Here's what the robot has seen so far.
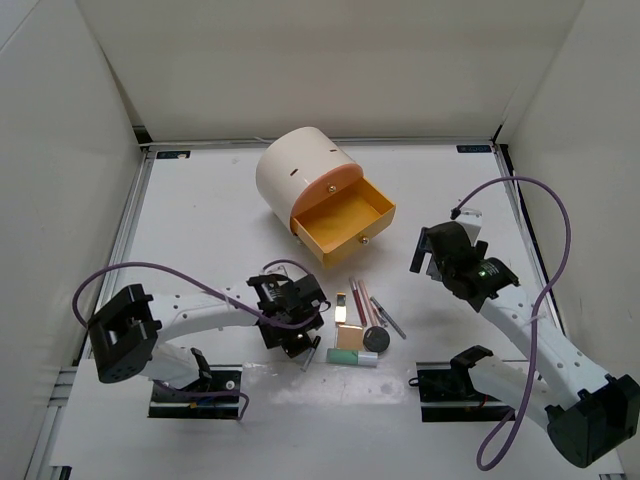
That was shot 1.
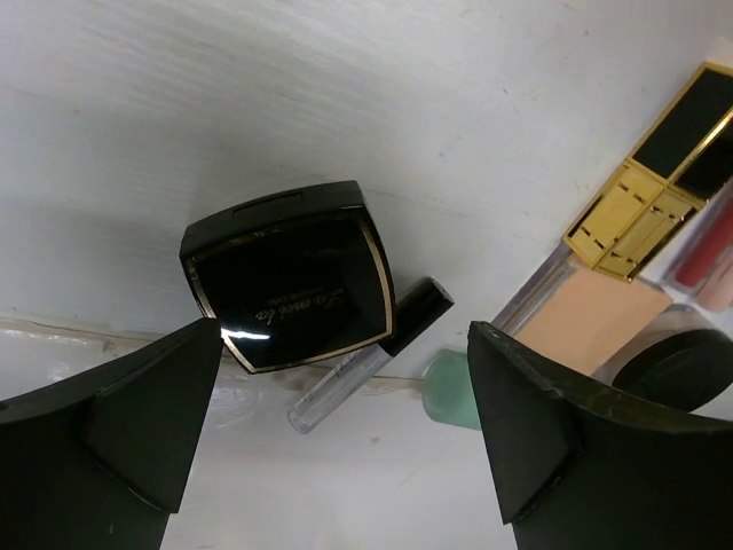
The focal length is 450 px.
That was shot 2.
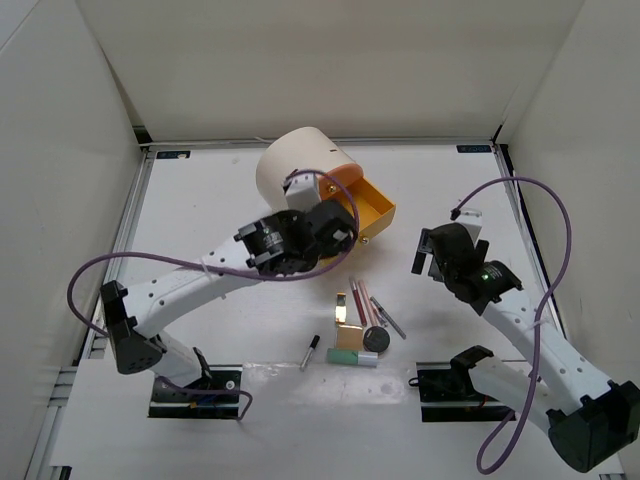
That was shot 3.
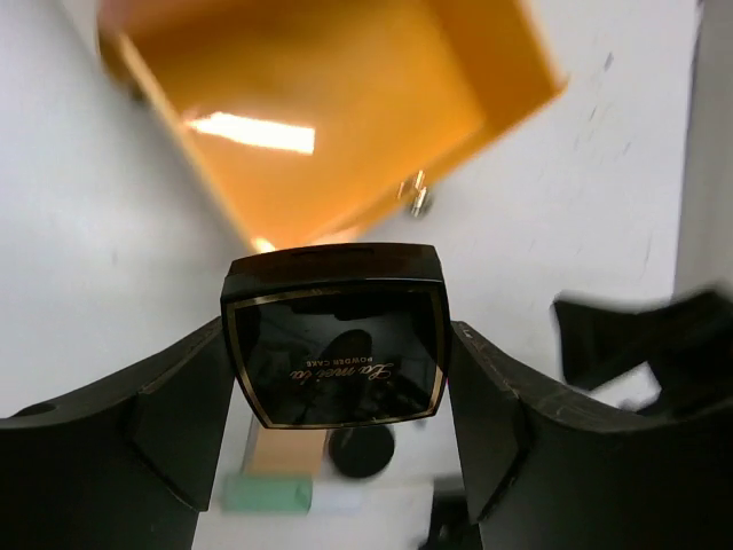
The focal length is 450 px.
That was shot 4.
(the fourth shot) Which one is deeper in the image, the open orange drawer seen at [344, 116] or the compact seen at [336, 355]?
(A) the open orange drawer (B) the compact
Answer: A
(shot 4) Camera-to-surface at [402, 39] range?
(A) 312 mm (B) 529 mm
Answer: A
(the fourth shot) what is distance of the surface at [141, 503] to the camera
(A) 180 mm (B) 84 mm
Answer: B
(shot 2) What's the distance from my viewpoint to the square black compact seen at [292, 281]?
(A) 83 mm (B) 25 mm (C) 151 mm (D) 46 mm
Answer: C
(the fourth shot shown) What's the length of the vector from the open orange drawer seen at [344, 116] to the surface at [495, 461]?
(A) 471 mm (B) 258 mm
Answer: B
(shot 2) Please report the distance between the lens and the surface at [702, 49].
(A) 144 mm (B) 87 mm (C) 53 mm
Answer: A
